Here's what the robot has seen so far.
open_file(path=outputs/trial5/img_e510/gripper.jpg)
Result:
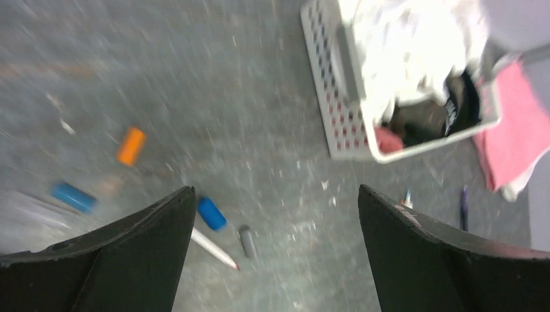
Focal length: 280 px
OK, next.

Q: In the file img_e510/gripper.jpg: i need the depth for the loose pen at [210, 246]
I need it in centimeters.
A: 26.6 cm
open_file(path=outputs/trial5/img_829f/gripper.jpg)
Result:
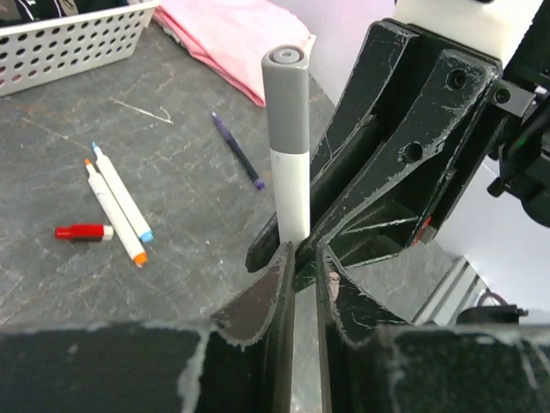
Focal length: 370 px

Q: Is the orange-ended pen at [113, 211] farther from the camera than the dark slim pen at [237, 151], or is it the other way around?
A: The dark slim pen
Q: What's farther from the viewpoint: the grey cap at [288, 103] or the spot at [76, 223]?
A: The spot at [76, 223]
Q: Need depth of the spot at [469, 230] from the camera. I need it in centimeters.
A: 62.4 cm
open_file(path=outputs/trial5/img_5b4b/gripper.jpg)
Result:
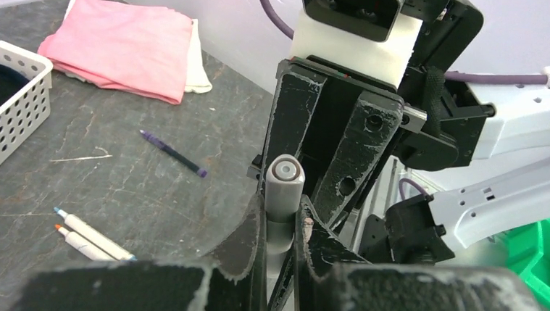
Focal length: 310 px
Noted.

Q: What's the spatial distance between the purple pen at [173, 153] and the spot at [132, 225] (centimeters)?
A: 12.6 cm
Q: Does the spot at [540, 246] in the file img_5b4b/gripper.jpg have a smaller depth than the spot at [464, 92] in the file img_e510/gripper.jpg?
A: No
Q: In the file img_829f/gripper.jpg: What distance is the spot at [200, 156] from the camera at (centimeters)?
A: 44.2 cm
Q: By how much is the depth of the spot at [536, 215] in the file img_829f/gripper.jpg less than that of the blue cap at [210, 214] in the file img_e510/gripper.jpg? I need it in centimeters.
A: 5.2 cm
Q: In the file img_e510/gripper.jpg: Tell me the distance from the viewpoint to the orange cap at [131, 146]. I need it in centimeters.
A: 24.5 cm
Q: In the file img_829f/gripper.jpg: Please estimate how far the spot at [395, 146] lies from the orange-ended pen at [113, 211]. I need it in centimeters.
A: 27.5 cm
